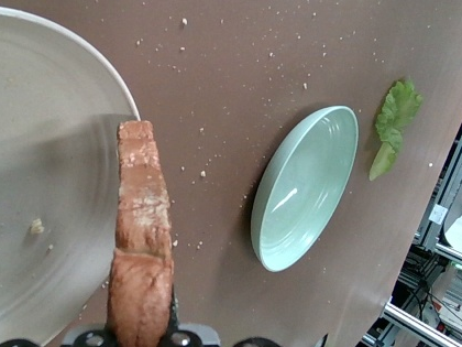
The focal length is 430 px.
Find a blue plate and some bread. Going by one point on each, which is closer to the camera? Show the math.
Blue plate: at (307, 173), depth ~ 49.9 cm
Bread: at (143, 267), depth ~ 12.6 cm
Depths: 12.6 < 49.9
Closer: bread
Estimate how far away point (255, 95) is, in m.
0.371
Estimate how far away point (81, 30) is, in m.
0.227
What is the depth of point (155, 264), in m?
0.128
